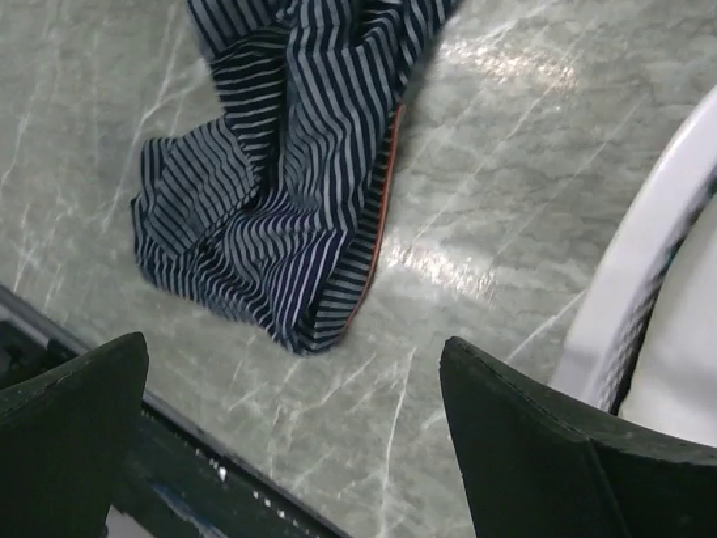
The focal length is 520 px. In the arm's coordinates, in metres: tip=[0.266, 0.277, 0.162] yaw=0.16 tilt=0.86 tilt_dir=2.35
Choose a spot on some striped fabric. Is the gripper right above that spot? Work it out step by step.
Striped fabric: pixel (259, 206)
Going straight down, the gripper lands at: (459, 270)
Gap right in the picture ≈ -0.123 m
Gap up in the picture ≈ 0.030 m
Picture right, in the arm's axes = (cos(yaw), sin(yaw)) = (cos(0.16), sin(0.16)) = (0.987, 0.159)
Picture up, in the arm's axes = (-sin(yaw), cos(yaw)) = (-0.159, 0.987)
Move = gap right × picture right + gap up × picture up = -0.123 × (0.987, 0.159) + 0.030 × (-0.159, 0.987) = (-0.126, 0.010) m
New position = tip + move = (0.266, 0.277) + (-0.126, 0.010) = (0.140, 0.287) m
Length of the move = √((-0.126)² + 0.010²) = 0.126 m
Lined up (within 0.02 m)? 0.126 ≥ 0.02, so no
